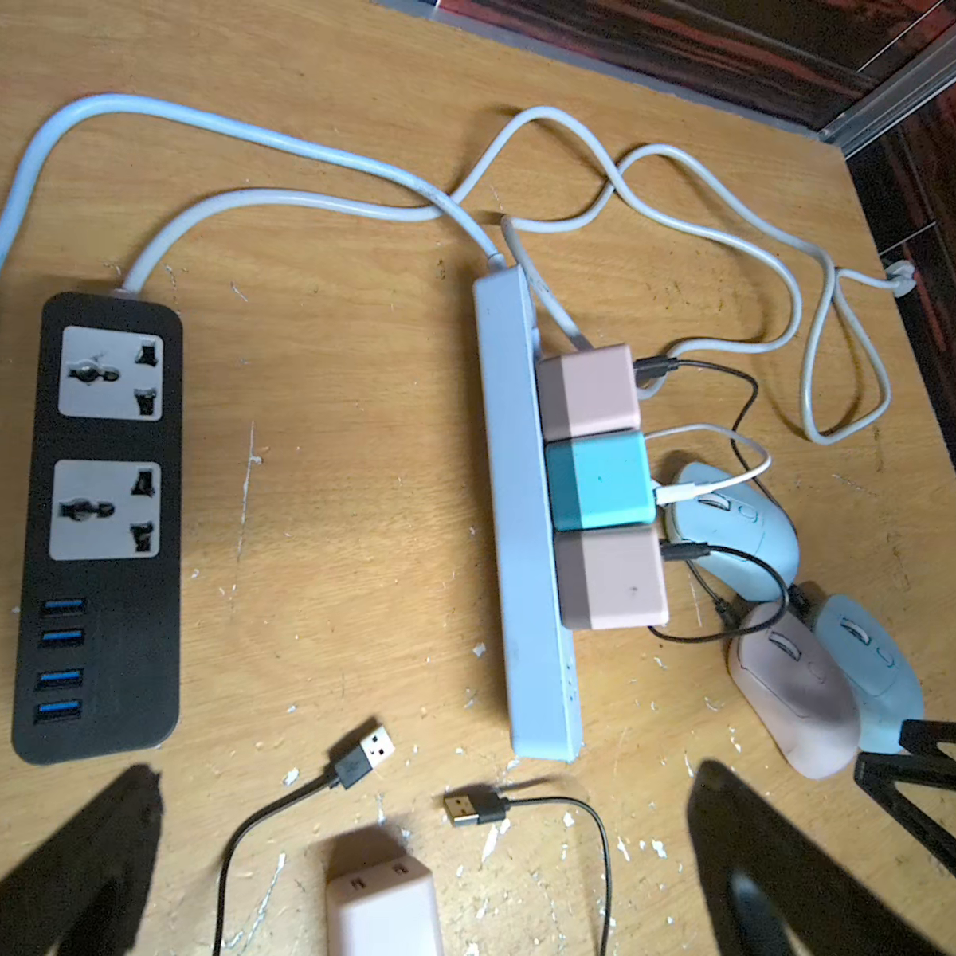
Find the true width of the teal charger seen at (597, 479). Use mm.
Roughly 44 mm
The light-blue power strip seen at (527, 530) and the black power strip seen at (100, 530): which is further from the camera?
The light-blue power strip
